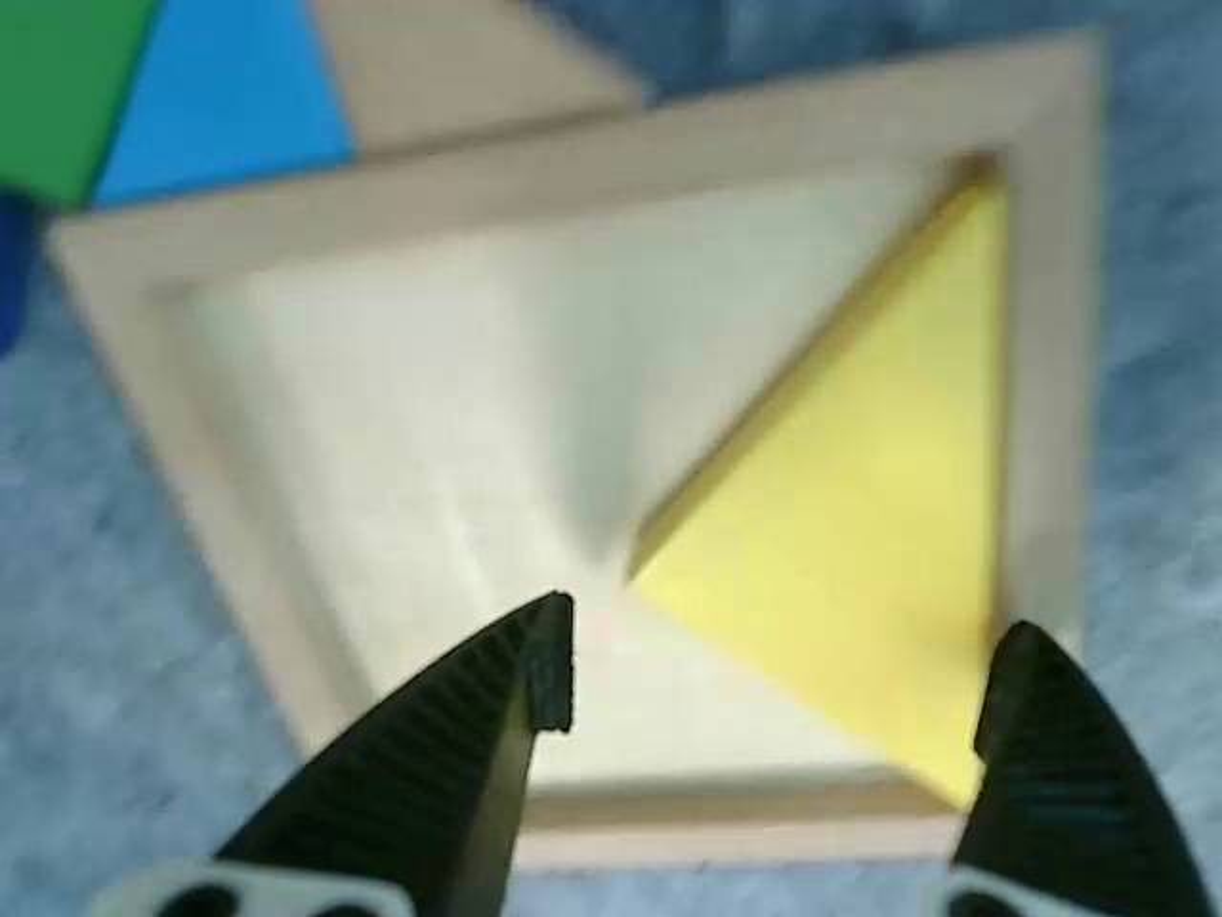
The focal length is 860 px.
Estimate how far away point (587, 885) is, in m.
0.170
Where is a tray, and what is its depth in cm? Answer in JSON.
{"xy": [575, 144], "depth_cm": 9.7}
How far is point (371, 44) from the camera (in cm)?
9.8
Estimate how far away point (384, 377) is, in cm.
11.9
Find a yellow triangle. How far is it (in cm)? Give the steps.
Pixel: (860, 545)
Opposite edges: (698, 474), (997, 497)
Apparent span = sqrt((997 - 698)^2 + (497 - 474)^2) = 300 px
Real span ≈ 3.8 cm
Distance from the camera = focal length * real span / apparent span = 860 * 3.8 / 300 = 10.9 cm
